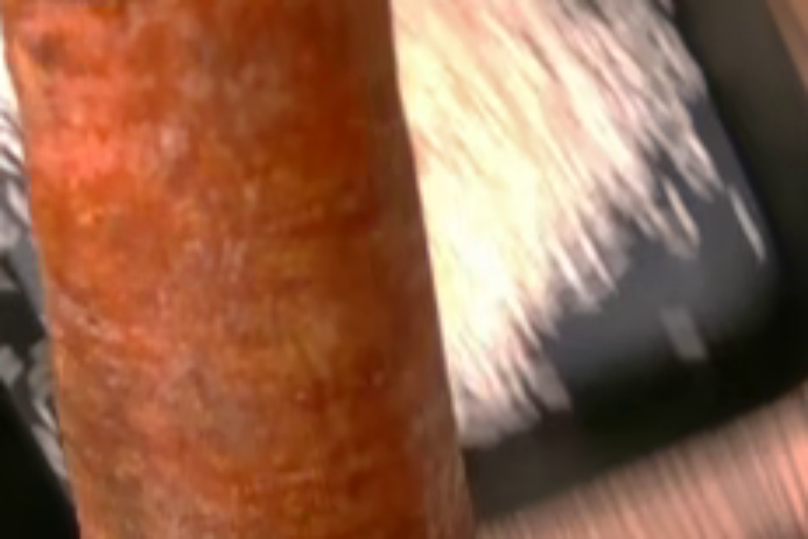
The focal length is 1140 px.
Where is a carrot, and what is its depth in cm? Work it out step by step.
Position in the image: (239, 358)
Edge pixels: (54, 383), (434, 322)
Size in pixels = √((434 − 54)² + (383 − 322)²) = 385 px
Real size ≈ 2.5 cm
Depth = focal length × real size ÷ size in pixels = 1140 × 2.5 ÷ 385 = 7.4 cm
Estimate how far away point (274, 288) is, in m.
0.07
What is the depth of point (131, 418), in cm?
7.1
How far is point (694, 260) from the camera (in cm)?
22.3
